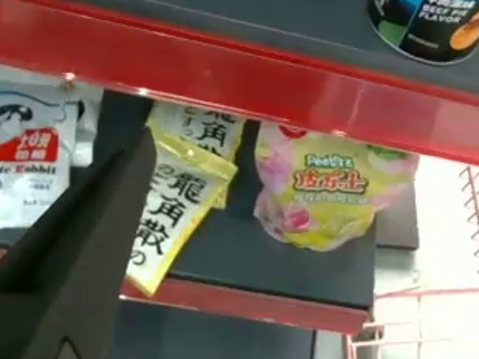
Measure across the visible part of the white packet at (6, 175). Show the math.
Real size ≈ 17.4 cm
Edges: (0, 227), (18, 85)
Size in the image = √((18 - 0)² + (227 - 85)²) = 143 px
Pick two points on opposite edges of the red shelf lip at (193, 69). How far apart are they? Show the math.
Real size ≈ 3.5 cm
Edges: (187, 99), (202, 33)
Size in the image = √((202 - 187)² + (99 - 33)²) = 68 px
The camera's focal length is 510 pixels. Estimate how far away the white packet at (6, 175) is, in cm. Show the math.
Distance = focal length × real size / size in the image = 510 × 17.4 / 143 = 62.1 cm
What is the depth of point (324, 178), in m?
0.547
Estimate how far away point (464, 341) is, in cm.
122.7
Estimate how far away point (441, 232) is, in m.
1.406
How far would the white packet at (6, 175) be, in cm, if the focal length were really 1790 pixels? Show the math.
Distance = focal length × real size / size in the image = 1790 × 17.4 / 143 = 217.8 cm
